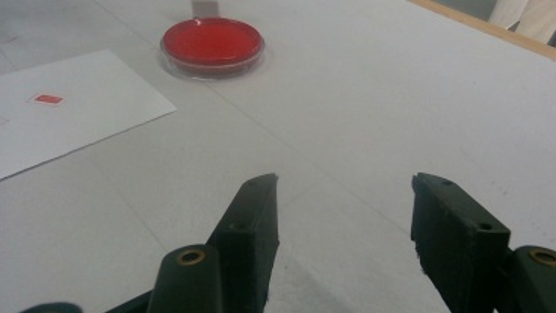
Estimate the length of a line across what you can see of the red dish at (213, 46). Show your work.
True size ~ 7.5 cm
Edge pixels: (162, 47), (263, 47)
Size in pixels = 263 - 162 = 101 px
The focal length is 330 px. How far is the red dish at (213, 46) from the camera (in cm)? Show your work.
Distance from the camera = focal length * true size / size in pixels = 330 * 7.5 / 101 = 24.5 cm
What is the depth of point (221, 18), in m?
0.28
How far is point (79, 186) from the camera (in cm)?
16.8
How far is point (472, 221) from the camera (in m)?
0.07
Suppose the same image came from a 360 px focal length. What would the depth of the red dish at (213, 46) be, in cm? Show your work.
Distance from the camera = focal length * true size / size in pixels = 360 * 7.5 / 101 = 26.7 cm
